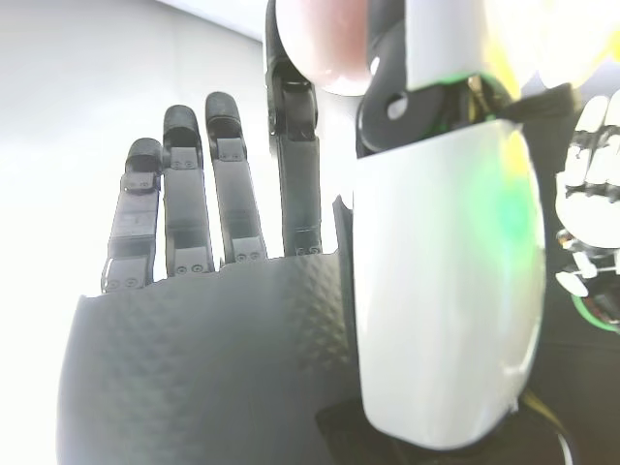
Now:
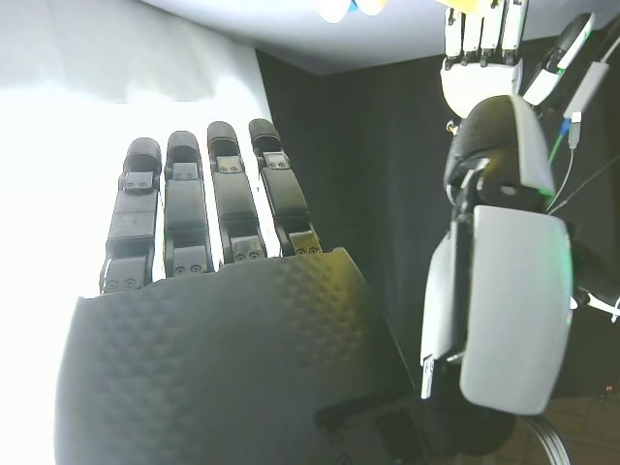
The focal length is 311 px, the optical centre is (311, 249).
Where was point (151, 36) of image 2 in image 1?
[266, 101]
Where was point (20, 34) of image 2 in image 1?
[138, 105]
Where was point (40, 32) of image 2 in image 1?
[157, 102]
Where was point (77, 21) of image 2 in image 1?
[195, 89]
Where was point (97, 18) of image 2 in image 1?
[215, 85]
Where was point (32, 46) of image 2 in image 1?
[147, 116]
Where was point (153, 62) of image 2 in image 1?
[263, 129]
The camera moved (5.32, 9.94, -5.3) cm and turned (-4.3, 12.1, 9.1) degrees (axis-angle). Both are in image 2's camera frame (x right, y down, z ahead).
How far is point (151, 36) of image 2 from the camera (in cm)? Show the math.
Match in image 1: (266, 101)
Lens distortion: too large to triangulate
Depth by eye ≈ 43.8 cm
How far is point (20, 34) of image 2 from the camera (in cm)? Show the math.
Match in image 1: (138, 105)
Lens distortion: too large to triangulate
Depth by eye ≈ 31.3 cm
